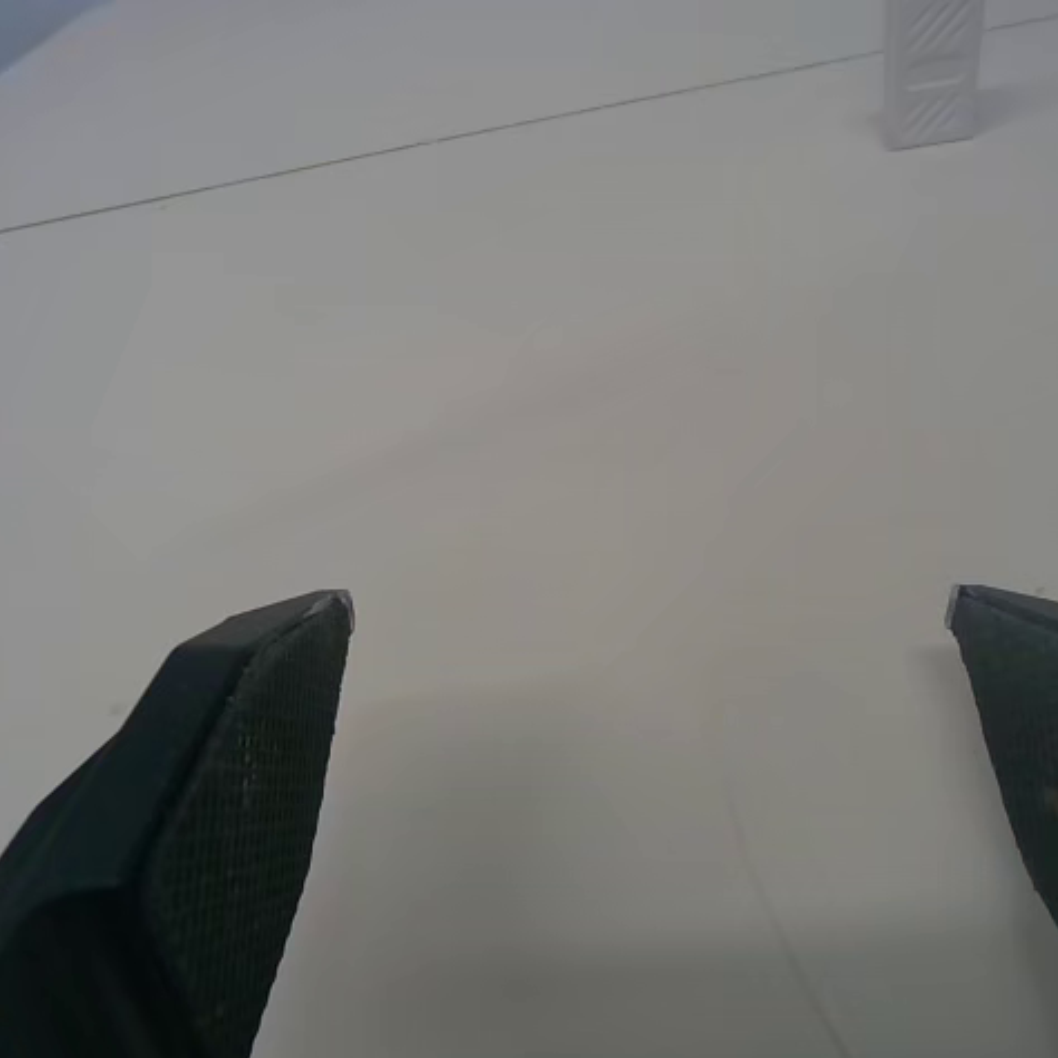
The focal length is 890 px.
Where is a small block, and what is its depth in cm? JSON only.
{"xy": [931, 68], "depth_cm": 20.4}
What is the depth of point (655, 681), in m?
0.120
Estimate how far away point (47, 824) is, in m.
0.061
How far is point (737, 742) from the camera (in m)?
0.112
